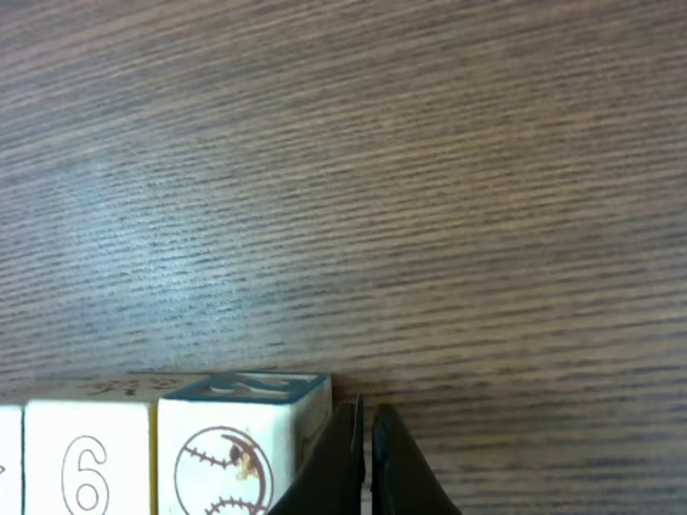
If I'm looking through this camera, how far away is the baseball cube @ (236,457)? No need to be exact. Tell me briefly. About 9 cm from the camera.
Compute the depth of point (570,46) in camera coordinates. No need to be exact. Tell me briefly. Estimated at 11 cm.
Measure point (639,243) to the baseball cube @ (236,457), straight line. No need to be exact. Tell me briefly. My estimate is 10 cm.
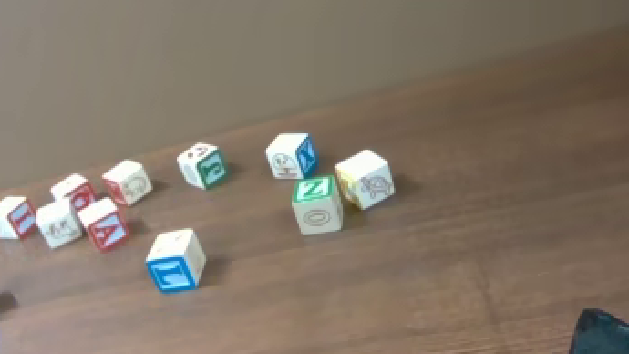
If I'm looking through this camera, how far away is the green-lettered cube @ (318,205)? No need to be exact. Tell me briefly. About 43 cm from the camera.
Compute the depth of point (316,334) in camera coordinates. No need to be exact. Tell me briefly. Estimated at 36 cm.
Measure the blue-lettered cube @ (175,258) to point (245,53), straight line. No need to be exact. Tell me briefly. My estimate is 27 cm.
